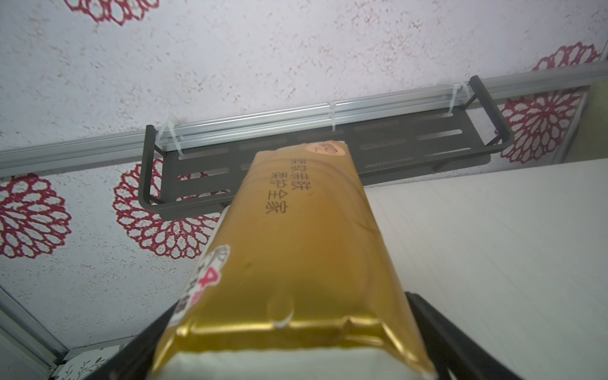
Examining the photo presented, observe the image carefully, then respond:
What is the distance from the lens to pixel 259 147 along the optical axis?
32.3cm

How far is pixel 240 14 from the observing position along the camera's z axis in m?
0.285

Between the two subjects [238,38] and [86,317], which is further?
[86,317]

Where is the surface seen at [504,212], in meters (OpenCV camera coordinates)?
(0.181, 0.022, 0.188)

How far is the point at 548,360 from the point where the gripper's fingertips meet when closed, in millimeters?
121

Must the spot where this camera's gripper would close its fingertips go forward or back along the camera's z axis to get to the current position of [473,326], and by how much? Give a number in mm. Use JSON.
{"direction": "forward", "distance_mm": 22}

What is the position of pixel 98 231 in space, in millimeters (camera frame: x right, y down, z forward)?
(-378, 78, 396)

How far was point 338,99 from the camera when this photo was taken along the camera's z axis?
0.353 meters

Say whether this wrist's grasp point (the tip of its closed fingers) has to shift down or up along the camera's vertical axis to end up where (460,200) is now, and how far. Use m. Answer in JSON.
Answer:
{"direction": "up", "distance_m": 0.038}

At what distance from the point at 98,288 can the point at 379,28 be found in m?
0.705

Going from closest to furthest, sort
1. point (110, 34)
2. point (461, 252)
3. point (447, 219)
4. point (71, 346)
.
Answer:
point (461, 252)
point (447, 219)
point (110, 34)
point (71, 346)

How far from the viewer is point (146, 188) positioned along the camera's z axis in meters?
0.259

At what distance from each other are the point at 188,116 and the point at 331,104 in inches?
8.70

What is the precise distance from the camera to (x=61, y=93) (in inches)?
11.65

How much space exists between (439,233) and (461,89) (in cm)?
27.0

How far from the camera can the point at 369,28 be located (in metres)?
0.313

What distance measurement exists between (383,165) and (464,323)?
0.214 metres

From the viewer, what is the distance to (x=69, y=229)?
38.6 cm

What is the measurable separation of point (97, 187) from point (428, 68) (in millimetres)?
586

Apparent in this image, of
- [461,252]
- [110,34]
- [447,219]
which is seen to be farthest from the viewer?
[110,34]

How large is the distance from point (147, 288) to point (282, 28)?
55.0 cm

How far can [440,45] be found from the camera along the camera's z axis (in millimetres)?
337

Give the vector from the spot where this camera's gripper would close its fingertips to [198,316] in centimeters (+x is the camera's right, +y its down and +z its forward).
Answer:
(-2.8, -1.8, -3.9)

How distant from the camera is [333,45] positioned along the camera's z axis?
1.037ft

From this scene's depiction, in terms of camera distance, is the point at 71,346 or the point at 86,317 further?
the point at 71,346

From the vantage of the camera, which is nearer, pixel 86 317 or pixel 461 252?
pixel 461 252

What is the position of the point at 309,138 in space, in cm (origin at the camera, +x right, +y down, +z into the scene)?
(1.4, -6.9, 32.9)
